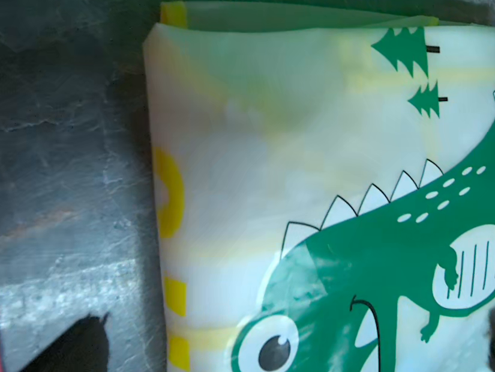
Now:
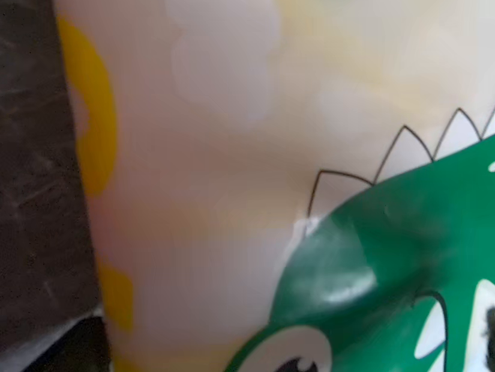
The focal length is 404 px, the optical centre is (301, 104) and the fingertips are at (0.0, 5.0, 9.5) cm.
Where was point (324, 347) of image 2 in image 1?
[293, 330]
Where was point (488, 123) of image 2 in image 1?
[393, 192]
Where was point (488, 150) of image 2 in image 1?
[395, 208]
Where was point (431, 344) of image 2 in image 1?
[367, 339]
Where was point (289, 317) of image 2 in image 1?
[272, 309]
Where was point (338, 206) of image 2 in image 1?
[299, 243]
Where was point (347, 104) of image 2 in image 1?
[303, 184]
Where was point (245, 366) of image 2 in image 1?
[246, 339]
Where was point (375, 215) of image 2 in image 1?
[322, 249]
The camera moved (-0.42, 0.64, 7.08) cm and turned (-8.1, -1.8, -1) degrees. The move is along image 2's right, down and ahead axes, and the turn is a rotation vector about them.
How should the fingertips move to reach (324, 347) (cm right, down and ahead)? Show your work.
Match in image 1: (293, 330)
Lens distortion: small, but non-square pixels can throw off triangulation
Depth ≈ 9.1 cm
Right of the camera ≈ 0.5 cm
Down from the camera ≈ 5.1 cm
Offset = (right, down, depth) - fingertips = (0.5, 5.1, 9.1) - (0.0, 5.0, 9.5) = (0.5, 0.1, -0.4) cm
Between the fingers? yes
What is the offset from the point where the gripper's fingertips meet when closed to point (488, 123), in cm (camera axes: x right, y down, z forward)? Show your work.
Match in image 1: (393, 192)
Lens distortion: small
Corrected for the turn = (393, 192) rotated by (8.1, 1.8, 1) degrees = (403, 136)
Shift in x = 403 - 488 = -85 px
Pixels from centre = 403 - 301 = 102 px
Depth = (focal length · move right - pixels from centre · move ahead) / shift = (404 · (-0.42) - 102 · 7.08) / (-85) = (-169.68 - 722.16) / (-85) = -891.84 / (-85) = 10.5 cm
Right of the camera = (x - centre x) · depth / focal length = (488 - 301) · 10.5 / 404 = 4.9 cm
Down from the camera = (y - centre y) · depth / focal length = (123 - 104) · 10.5 / 404 = 0.5 cm
Offset = (right, down, depth) - fingertips = (4.9, 0.5, 10.5) - (0.0, 5.0, 9.5) = (4.9, -4.5, 1.0) cm
Between the fingers? no
